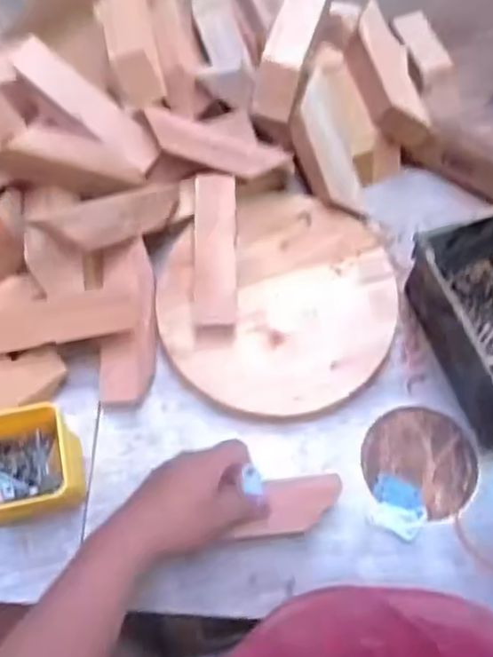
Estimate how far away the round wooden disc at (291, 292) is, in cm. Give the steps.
Edge pixels: (156, 304), (398, 304)
Actual size: about 24.5 cm
Apparent size = 398 - 156 = 242 px
Focal length: about 640 px
Distance = focal length * actual size / apparent size = 640 * 24.5 / 242 = 64.8 cm
